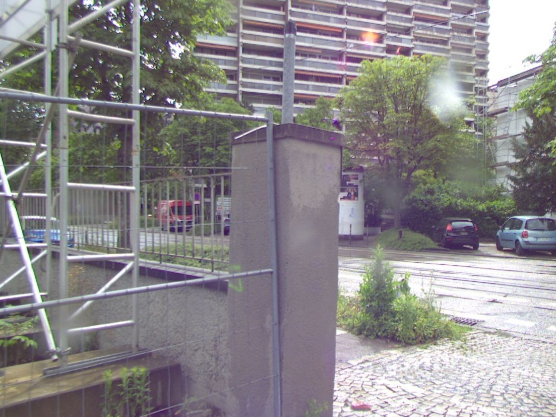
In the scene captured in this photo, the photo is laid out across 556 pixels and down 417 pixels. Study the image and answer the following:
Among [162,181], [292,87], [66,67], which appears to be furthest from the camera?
[162,181]

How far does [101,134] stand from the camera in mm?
14563

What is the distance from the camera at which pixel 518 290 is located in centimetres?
1022

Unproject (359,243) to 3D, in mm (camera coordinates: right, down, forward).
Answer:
(4327, 1783, 26056)

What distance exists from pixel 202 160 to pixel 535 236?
24.4 m

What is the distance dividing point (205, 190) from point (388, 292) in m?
3.51

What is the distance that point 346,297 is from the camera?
28.3 feet

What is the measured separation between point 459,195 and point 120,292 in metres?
29.8

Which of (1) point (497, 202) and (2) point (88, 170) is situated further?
(1) point (497, 202)

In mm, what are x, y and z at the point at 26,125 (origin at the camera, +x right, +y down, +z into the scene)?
(-9950, -3154, 20870)

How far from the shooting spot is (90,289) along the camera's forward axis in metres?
5.36

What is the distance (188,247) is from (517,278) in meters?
10.3

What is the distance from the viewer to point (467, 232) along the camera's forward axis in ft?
73.6

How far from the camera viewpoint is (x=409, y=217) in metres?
31.6

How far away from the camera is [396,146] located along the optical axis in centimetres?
2594

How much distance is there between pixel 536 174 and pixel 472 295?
17.7 metres

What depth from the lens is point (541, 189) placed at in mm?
24155

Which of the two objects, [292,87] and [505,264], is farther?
[505,264]

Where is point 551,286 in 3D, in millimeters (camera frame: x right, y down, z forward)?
(6002, 1654, 10521)

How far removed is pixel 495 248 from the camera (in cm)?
2270

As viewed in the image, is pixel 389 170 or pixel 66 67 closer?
pixel 66 67

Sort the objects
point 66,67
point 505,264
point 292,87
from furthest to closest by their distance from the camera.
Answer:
point 505,264 → point 66,67 → point 292,87

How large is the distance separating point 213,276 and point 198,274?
199 millimetres
